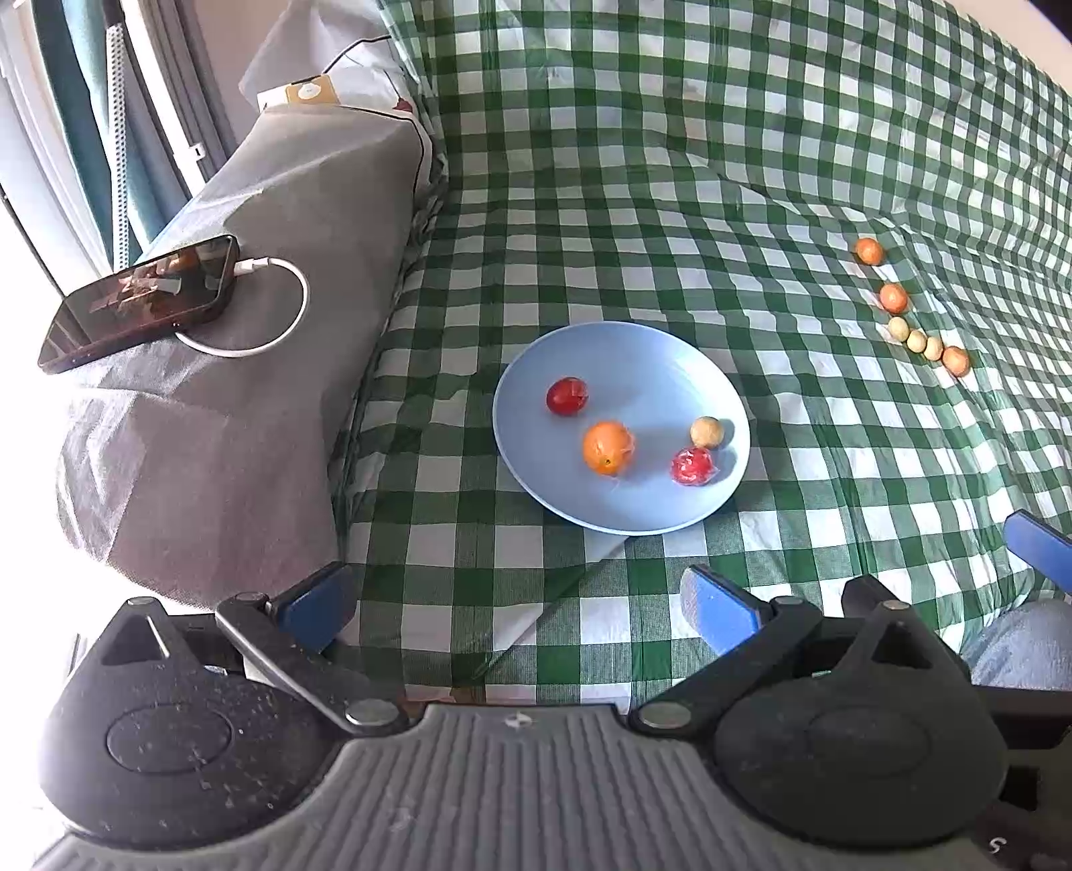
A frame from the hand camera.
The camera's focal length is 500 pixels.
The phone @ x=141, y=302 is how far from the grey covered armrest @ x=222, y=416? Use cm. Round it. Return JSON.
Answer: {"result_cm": 11}
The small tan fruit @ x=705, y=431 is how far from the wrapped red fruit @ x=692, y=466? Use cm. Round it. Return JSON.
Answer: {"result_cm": 4}
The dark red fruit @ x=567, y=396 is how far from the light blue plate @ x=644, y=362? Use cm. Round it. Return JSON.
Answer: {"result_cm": 9}
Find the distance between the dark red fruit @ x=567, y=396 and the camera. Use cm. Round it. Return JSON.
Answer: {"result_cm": 37}
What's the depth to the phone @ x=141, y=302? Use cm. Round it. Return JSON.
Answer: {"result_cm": 24}
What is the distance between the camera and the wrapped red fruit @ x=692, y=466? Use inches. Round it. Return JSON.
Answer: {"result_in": 13}
